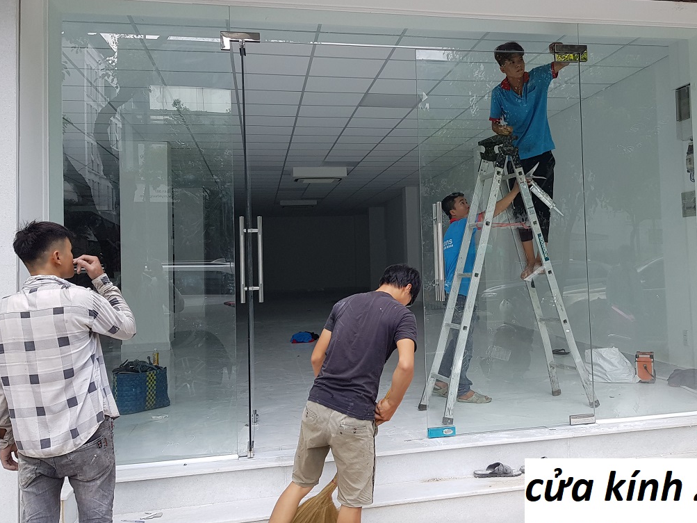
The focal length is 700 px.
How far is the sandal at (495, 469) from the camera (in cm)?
384.0
